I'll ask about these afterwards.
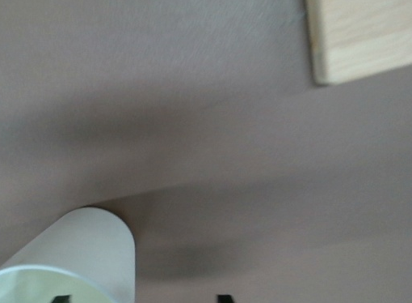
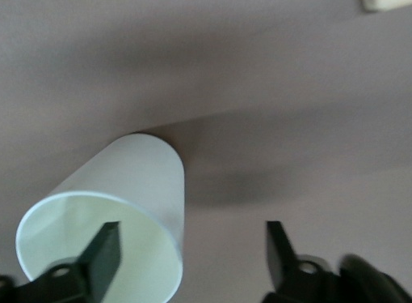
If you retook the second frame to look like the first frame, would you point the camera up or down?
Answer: Up
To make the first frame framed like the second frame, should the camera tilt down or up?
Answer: Down
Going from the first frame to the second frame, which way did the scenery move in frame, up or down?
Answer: Up
